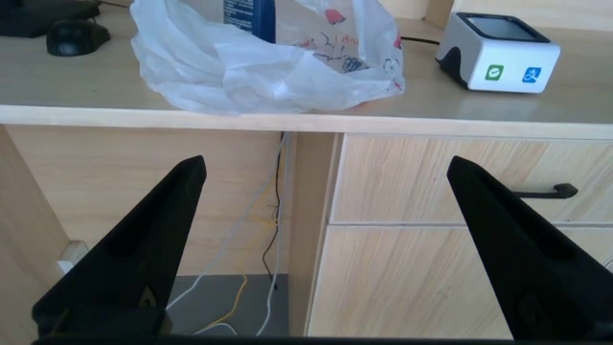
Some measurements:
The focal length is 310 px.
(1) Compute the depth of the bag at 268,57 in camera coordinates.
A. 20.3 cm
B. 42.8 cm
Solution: A. 20.3 cm
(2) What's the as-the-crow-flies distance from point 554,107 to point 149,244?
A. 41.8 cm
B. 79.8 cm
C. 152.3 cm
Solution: A. 41.8 cm
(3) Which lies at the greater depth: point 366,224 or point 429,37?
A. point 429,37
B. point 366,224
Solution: A. point 429,37
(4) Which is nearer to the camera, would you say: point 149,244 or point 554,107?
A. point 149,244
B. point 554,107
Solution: A. point 149,244
